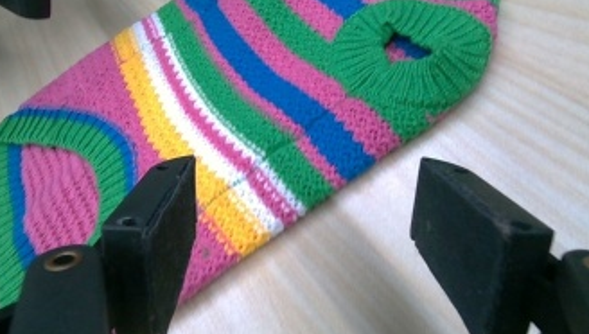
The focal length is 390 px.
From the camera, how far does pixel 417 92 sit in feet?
0.52

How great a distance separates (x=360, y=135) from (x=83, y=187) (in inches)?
5.25

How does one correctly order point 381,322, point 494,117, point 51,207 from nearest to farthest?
point 381,322, point 494,117, point 51,207

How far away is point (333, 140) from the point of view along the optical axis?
6.31 inches

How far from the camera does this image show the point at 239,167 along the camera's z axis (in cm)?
16.5

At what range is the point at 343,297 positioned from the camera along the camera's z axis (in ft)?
0.47

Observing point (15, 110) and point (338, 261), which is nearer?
point (338, 261)

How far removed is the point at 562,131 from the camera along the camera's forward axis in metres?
0.15

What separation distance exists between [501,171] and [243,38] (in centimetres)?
13.2

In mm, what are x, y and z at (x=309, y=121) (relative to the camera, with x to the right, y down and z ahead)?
(6, -20, 167)

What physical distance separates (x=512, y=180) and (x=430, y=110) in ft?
0.13

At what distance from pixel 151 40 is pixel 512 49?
0.18 m

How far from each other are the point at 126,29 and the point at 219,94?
8.8 cm

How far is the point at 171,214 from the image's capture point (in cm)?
7.7

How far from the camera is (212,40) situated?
203 mm

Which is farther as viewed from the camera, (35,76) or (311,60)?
(35,76)

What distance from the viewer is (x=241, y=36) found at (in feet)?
0.65

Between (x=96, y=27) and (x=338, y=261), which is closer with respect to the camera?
(x=338, y=261)

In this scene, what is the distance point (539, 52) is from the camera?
0.551 feet

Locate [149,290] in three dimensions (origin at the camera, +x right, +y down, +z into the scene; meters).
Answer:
(-0.025, 0.022, 0.067)

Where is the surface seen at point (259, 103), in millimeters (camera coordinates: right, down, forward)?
(-16, -29, 178)

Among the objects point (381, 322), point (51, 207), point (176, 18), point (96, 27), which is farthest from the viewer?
point (96, 27)

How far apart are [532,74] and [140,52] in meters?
0.19
